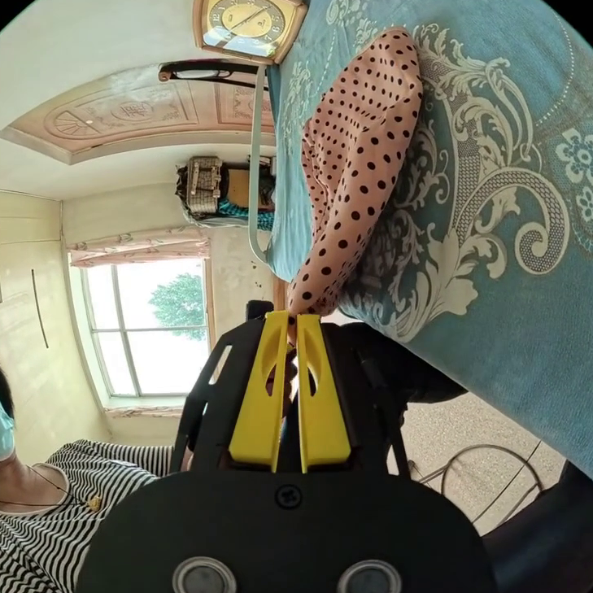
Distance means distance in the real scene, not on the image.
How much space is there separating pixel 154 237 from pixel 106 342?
195.0 cm

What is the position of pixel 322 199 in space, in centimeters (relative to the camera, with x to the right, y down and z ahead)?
(3.9, -14.8, 33.3)

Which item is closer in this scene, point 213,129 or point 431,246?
point 431,246

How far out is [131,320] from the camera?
9.233 ft

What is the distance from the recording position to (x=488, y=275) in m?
0.122

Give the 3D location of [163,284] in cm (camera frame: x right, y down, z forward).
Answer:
(-178.3, -19.8, 278.5)

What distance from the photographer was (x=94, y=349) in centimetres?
275.5

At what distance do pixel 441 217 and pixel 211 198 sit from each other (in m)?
2.081

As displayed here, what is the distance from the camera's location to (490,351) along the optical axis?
0.376 feet

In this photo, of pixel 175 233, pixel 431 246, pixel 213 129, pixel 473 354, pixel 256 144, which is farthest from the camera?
pixel 175 233

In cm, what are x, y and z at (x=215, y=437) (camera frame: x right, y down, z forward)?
(-2.4, 4.1, 5.7)

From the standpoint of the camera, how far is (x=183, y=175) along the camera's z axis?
72.18 inches

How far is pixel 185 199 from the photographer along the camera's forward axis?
1.904m

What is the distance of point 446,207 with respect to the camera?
15.5cm

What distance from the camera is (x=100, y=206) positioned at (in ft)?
7.056

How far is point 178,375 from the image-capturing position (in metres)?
3.166

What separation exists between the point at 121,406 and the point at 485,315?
4436 millimetres

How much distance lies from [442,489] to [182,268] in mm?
3210

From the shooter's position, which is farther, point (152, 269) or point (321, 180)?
point (152, 269)

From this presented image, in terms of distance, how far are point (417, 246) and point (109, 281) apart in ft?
12.135

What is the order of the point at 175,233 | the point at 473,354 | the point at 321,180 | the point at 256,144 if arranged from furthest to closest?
the point at 175,233
the point at 256,144
the point at 321,180
the point at 473,354

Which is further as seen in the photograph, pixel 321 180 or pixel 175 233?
pixel 175 233

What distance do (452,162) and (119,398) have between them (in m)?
4.649
